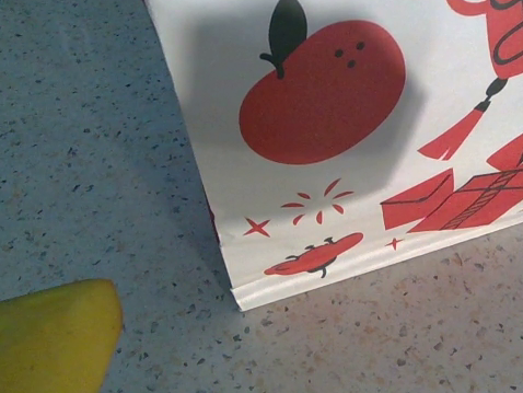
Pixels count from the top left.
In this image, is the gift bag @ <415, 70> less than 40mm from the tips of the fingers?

No.

